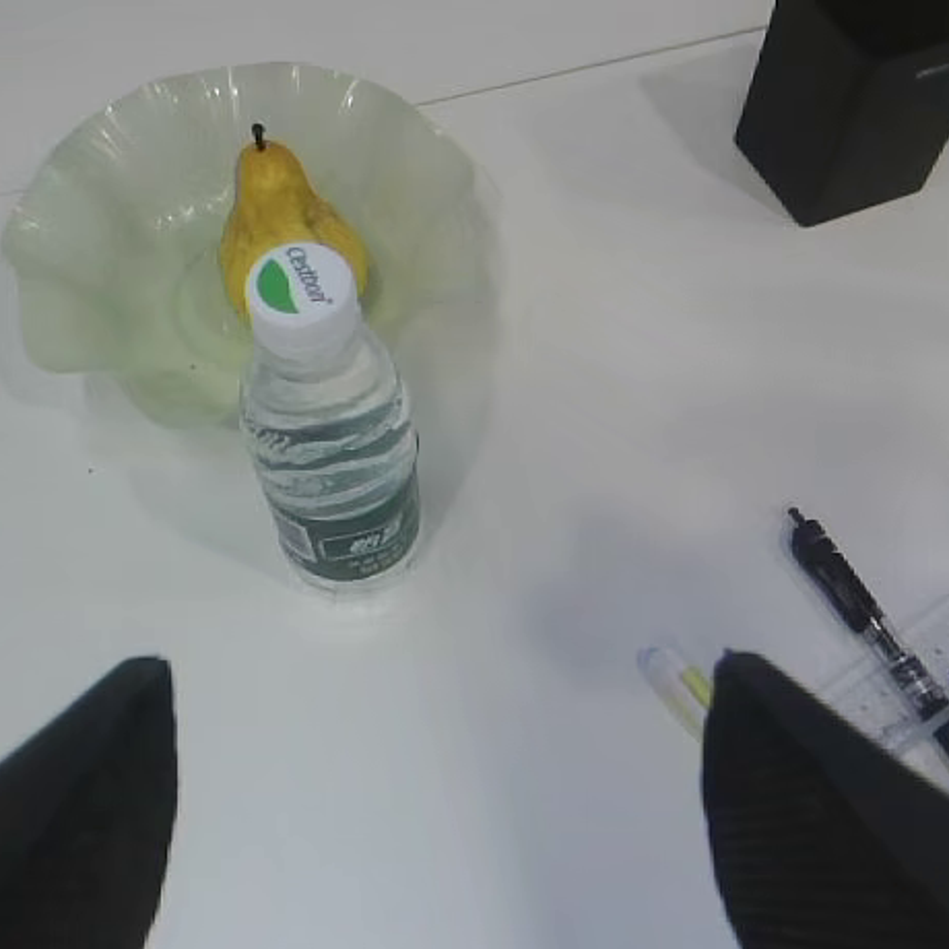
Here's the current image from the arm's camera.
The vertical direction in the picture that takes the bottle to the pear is up.
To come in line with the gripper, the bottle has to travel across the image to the right.
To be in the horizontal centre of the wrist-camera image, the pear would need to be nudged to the right.
